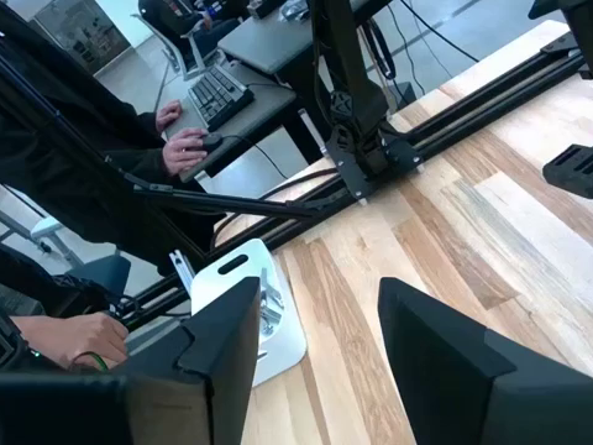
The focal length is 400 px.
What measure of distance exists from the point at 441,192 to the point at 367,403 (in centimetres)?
32.8

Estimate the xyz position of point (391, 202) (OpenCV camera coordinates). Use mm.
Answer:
(152, -33, 656)

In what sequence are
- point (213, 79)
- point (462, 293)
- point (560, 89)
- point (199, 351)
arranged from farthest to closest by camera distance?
point (213, 79), point (560, 89), point (462, 293), point (199, 351)

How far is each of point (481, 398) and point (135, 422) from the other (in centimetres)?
5.0

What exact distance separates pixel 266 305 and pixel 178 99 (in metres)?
1.07

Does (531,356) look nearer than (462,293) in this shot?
Yes

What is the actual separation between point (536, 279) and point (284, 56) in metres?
0.77

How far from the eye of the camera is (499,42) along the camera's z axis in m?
2.38

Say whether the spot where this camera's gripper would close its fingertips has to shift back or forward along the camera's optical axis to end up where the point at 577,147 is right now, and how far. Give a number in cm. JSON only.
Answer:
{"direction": "forward", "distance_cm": 24.0}

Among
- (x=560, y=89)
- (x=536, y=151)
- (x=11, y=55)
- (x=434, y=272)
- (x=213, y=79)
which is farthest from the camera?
(x=213, y=79)

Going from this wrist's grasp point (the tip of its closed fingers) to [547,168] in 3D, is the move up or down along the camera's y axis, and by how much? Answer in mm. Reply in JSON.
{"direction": "up", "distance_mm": 66}

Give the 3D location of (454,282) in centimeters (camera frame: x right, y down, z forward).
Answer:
(19.5, 7.5, 50.4)

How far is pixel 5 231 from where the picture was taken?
3.36m

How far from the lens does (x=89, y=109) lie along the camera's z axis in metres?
1.09

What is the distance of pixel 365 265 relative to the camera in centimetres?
59.7

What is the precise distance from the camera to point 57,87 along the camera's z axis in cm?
105.1

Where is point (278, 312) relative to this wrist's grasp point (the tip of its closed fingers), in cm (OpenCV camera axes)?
(-3.4, 11.6, 49.4)

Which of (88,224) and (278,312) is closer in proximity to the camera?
(278,312)

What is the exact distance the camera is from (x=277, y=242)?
72.5 cm

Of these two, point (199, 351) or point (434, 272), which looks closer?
point (199, 351)

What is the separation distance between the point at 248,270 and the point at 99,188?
0.859ft

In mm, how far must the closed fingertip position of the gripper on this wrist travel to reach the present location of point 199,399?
58

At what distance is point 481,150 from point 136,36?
16.343 ft

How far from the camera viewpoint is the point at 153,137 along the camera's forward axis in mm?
1240

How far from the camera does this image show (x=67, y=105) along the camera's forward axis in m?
1.03

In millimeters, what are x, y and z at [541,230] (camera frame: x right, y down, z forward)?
(295, 10, 491)

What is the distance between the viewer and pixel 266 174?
103.8cm
